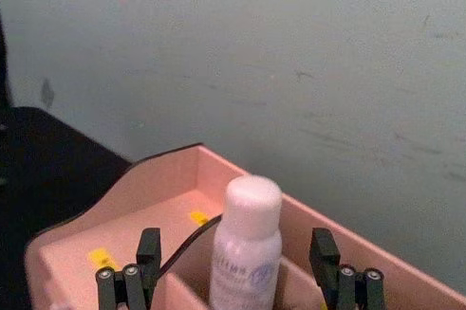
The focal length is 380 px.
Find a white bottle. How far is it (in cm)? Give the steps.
Pixel: (247, 245)
Edge pixels: (213, 243), (281, 248)
Span in the image = sqrt((281 - 213)^2 + (248 - 243)^2) = 68 px
Physical span ≈ 4.3 cm
Distance from the camera = focal length * physical span / span in the image = 380 * 4.3 / 68 = 24.0 cm
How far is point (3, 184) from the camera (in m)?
0.359
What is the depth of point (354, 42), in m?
0.343
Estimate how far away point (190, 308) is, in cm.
25.4
